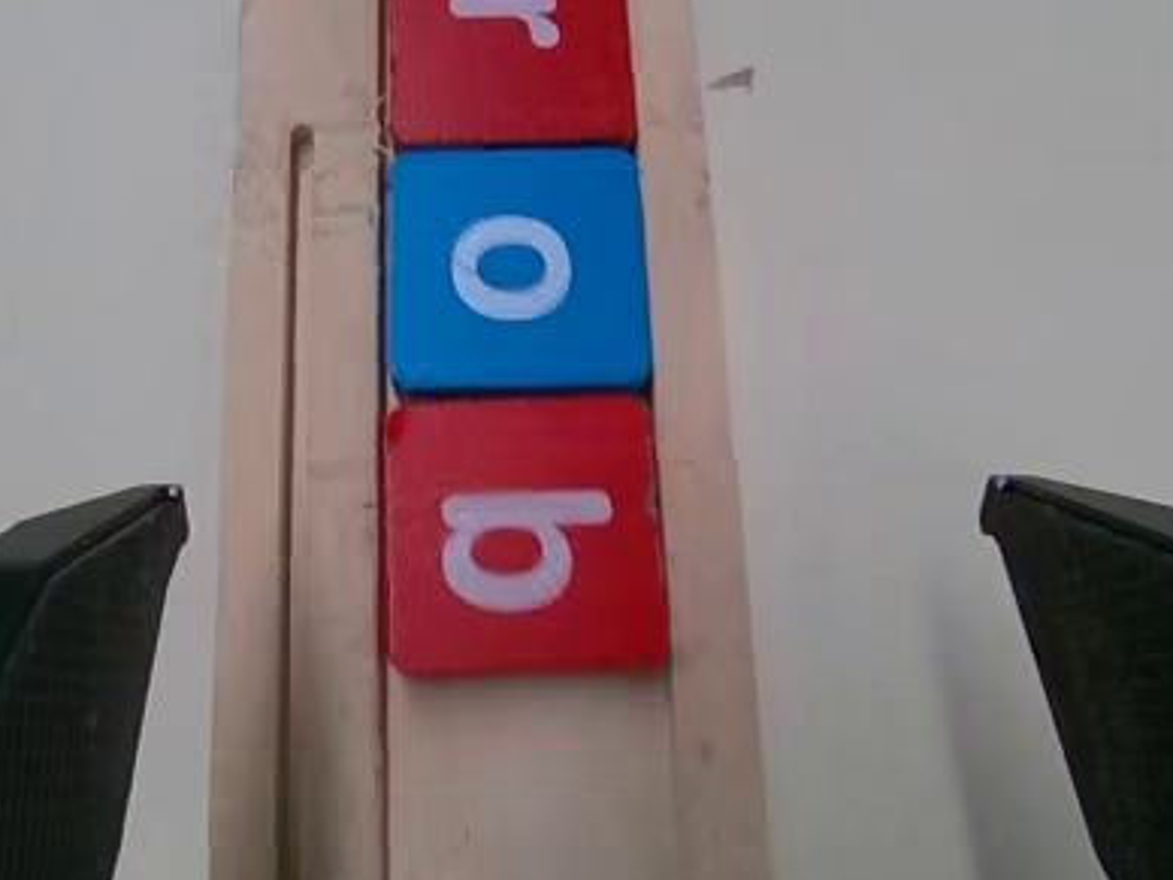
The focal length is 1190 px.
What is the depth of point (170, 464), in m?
0.15
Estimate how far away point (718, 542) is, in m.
0.14
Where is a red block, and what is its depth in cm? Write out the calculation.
Position in the image: (521, 500)
Opposite edges: (520, 401), (528, 673)
Apparent size = √((528 - 520)² + (673 - 401)²) = 272 px
Actual size ≈ 3.1 cm
Depth = focal length · actual size / apparent size = 1190 · 3.1 / 272 = 13.6 cm
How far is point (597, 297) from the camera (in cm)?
14.4
